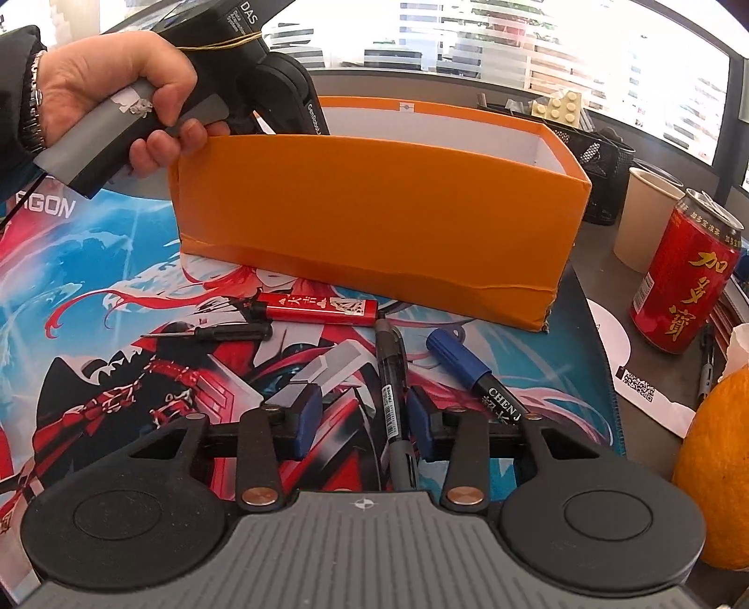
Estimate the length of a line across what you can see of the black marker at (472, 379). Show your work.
True size ~ 1.5 cm
Opposite edges: (465, 387), (486, 365)
Apparent size = sqrt((486 - 465)**2 + (387 - 365)**2) = 30 px
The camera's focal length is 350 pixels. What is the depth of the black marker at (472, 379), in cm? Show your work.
Depth = focal length * true size / apparent size = 350 * 1.5 / 30 = 17.5 cm
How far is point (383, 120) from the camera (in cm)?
33.5
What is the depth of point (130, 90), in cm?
13.0
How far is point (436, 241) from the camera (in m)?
0.193
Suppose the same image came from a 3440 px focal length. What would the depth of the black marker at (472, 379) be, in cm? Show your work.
Depth = focal length * true size / apparent size = 3440 * 1.5 / 30 = 172.0 cm
